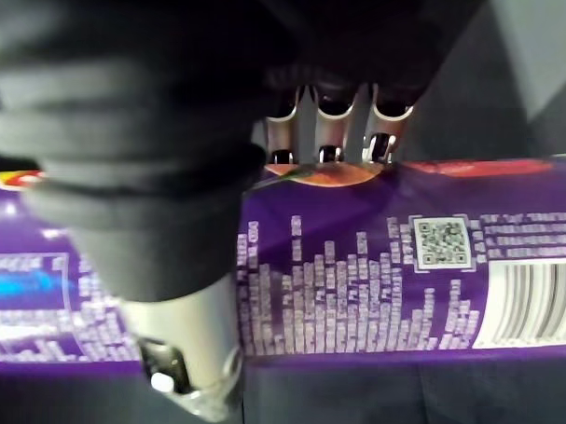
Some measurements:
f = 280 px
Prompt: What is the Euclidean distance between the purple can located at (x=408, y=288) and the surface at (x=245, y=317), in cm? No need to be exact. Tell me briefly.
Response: Estimated: 5 centimeters.

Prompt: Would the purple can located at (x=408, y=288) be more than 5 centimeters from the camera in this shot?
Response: yes

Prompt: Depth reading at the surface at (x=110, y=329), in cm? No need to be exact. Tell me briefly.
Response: 8 centimeters, roughly.

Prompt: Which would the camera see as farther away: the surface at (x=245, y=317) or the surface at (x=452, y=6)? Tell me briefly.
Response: The surface at (x=245, y=317), it's more distant.

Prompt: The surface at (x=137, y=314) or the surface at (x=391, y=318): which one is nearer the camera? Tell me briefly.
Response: The closer one is the surface at (x=137, y=314).

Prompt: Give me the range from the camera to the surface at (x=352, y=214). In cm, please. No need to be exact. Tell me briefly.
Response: Depth: 9 centimeters.

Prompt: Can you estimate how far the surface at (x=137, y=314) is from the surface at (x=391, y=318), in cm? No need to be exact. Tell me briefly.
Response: ~7 centimeters

